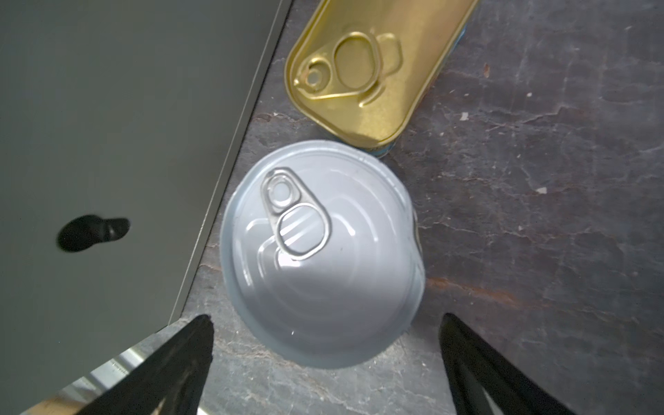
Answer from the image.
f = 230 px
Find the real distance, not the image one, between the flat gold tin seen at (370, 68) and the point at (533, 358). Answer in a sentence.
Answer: It comes to 16 cm.
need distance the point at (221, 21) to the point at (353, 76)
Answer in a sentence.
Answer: I get 7 cm.
